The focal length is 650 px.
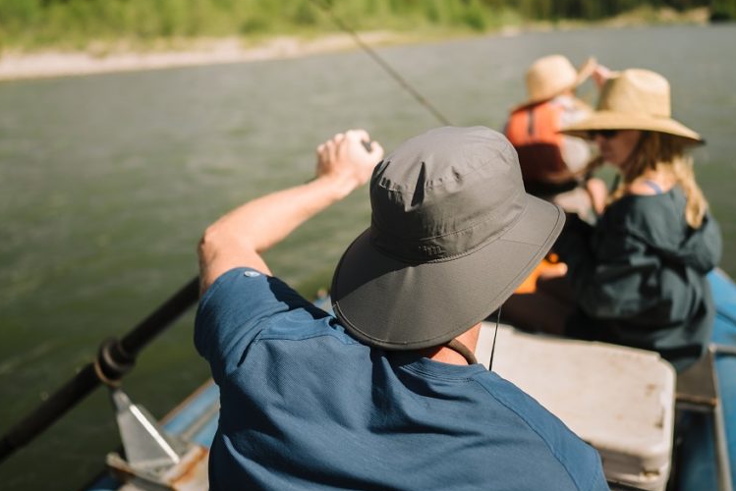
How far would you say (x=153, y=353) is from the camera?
18.8 feet

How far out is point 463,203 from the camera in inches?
44.1

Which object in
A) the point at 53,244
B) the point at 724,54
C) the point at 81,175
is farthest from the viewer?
the point at 724,54

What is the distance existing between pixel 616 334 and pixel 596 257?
0.36 metres

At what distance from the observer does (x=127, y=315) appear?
6744 millimetres

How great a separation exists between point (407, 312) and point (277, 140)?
47.6 feet

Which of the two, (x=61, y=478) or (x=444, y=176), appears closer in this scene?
(x=444, y=176)

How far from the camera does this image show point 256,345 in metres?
1.19

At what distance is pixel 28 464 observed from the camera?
4.64m

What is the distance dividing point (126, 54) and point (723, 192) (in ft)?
126

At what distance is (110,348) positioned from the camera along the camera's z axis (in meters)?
2.29

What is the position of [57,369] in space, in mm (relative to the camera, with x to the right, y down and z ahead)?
(-2676, 1065, 5784)

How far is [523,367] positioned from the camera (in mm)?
2151

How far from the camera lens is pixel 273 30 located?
50.7m

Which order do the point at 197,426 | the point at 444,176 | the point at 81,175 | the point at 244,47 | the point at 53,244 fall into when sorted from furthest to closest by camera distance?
the point at 244,47, the point at 81,175, the point at 53,244, the point at 197,426, the point at 444,176

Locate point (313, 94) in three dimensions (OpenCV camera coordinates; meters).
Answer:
(-1.88, -5.27, 22.61)

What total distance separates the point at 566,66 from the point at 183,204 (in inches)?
293

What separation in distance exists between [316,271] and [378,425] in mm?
6337

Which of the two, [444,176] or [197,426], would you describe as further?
[197,426]

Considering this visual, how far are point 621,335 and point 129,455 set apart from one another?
1.96 m

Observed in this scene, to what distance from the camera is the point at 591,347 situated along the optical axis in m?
2.16

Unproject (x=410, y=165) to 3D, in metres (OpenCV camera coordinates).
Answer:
(0.07, -0.14, 1.15)

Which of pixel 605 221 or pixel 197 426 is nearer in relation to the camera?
pixel 605 221
